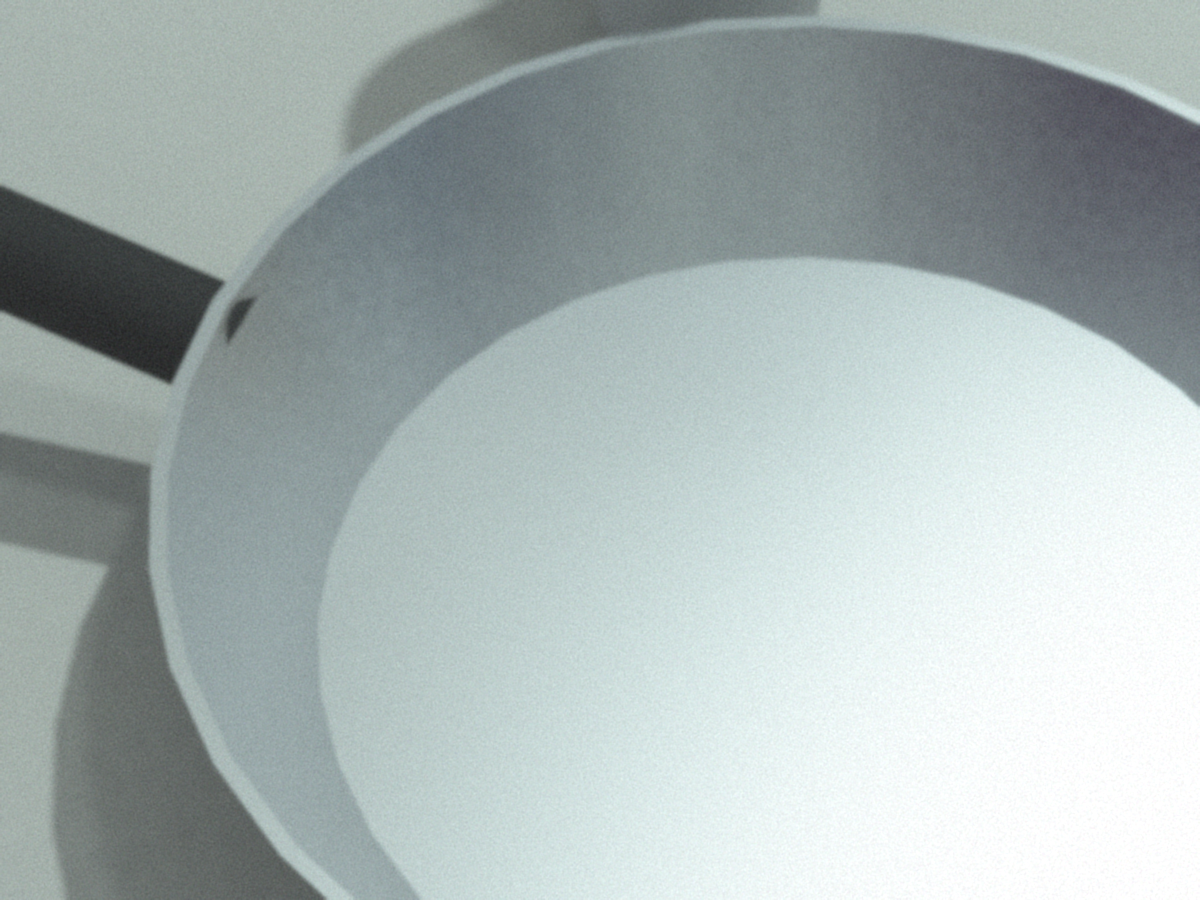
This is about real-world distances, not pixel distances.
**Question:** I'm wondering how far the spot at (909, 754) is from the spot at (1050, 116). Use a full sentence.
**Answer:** The spot at (1050, 116) and the spot at (909, 754) sit about 13.7 centimeters from each other.

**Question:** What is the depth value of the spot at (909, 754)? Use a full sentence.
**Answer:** The distance from the camera to the spot at (909, 754) is 56.9 centimeters.

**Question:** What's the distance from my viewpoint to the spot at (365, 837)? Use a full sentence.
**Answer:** The distance from the camera to the spot at (365, 837) is 55.0 centimeters.

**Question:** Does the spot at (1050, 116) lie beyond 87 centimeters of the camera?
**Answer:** No.

